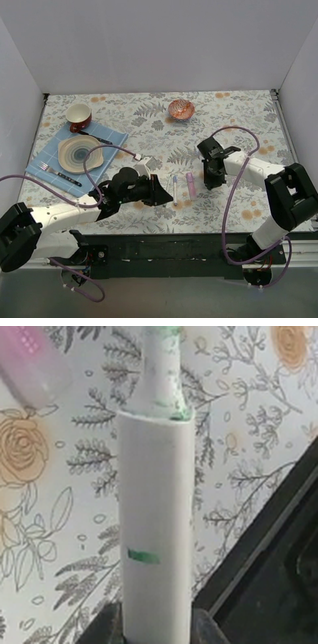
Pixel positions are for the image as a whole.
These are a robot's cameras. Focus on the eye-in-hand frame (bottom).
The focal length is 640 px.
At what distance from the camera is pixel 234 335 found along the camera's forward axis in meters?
0.368

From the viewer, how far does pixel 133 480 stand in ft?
0.327

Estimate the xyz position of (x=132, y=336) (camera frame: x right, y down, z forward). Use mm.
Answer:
(-13, -70, 309)

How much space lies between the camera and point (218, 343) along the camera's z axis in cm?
35.6

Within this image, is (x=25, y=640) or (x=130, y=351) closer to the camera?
(x=25, y=640)

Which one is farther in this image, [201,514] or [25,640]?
[201,514]

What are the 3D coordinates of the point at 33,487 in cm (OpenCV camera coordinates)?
(-5.1, 0.1, 25.8)

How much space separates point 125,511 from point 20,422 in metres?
0.164

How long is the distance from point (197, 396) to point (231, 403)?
2.9 cm

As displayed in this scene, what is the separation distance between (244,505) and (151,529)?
0.860ft

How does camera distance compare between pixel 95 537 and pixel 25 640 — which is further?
pixel 95 537

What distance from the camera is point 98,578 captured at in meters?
0.277

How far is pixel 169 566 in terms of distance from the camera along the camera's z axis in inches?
4.11

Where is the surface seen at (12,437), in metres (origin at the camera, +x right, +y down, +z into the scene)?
(-0.058, -0.018, 0.253)

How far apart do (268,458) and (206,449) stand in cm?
5.8

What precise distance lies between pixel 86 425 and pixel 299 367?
18.8 centimetres

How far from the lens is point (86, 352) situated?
0.286 m

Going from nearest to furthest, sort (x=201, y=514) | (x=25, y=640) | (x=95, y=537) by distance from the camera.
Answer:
1. (x=25, y=640)
2. (x=95, y=537)
3. (x=201, y=514)

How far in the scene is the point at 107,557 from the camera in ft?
0.925

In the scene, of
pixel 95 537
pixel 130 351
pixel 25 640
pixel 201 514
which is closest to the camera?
pixel 25 640

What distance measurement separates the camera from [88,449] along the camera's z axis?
0.922ft

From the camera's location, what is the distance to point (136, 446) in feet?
0.318

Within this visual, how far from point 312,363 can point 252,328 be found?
6.8 cm
